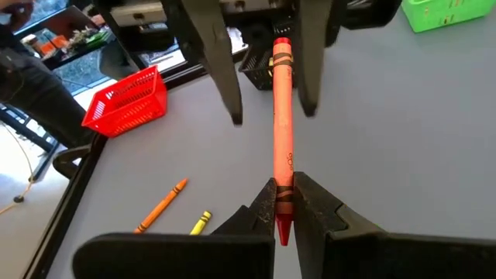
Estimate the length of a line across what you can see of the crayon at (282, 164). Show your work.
Physical span ~ 8.7 cm
Endpoints: (281, 37), (284, 246)
Span in the image = sqrt((284 - 281)**2 + (246 - 37)**2) = 209 px
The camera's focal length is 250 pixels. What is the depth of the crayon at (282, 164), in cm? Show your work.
Distance from the camera = focal length * physical span / span in the image = 250 * 8.7 / 209 = 10.4 cm
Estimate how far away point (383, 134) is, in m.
0.28
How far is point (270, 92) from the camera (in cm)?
41.3
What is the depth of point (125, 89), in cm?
53.1
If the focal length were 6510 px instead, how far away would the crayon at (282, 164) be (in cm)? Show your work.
Distance from the camera = focal length * physical span / span in the image = 6510 * 8.7 / 209 = 271.0 cm
